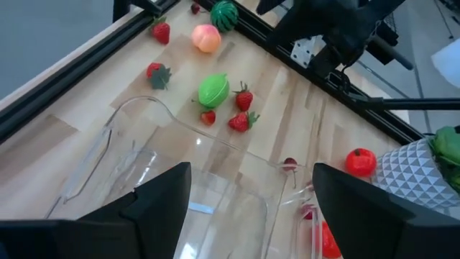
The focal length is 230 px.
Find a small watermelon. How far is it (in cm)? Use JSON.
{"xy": [223, 13], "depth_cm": 48.7}
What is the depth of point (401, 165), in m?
0.449
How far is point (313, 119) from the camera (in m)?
0.518
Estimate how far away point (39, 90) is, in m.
0.294
